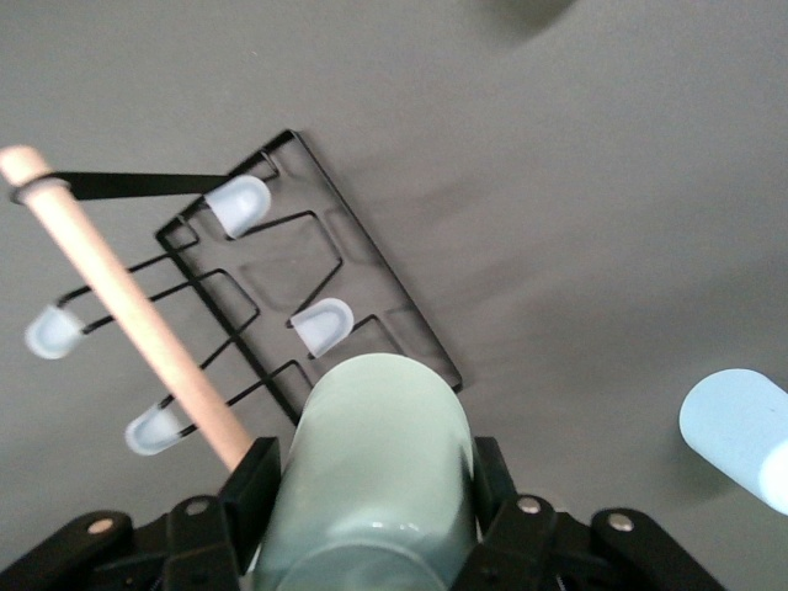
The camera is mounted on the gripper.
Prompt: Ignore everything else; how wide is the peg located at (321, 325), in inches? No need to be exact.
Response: 1

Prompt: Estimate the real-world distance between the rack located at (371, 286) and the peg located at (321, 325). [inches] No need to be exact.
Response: 6

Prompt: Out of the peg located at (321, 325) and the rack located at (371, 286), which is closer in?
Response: peg

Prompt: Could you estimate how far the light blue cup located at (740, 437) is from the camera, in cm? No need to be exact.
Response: 31

